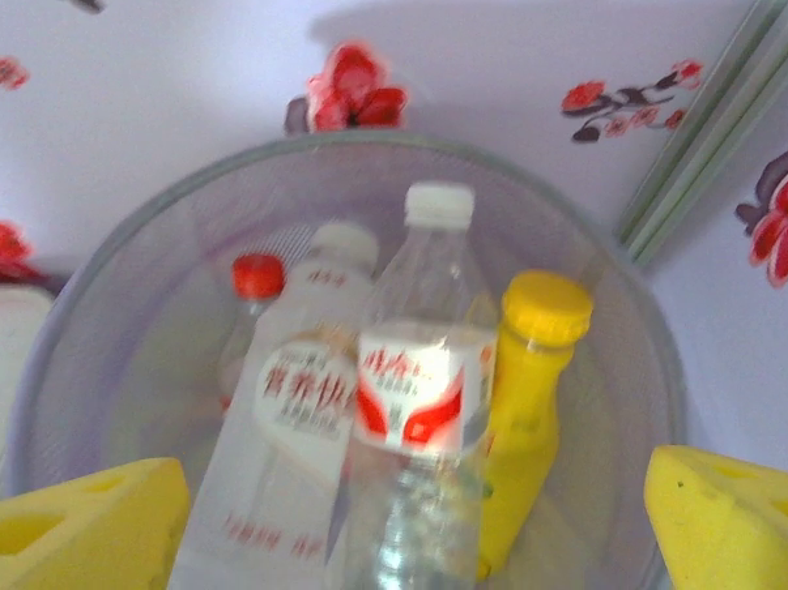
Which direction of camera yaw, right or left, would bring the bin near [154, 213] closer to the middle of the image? Left
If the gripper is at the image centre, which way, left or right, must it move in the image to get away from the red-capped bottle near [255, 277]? Right
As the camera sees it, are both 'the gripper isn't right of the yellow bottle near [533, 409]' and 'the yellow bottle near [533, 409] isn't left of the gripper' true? Yes
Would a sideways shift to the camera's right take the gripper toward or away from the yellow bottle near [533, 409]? Toward
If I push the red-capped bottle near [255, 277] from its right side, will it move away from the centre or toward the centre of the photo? Away from the centre
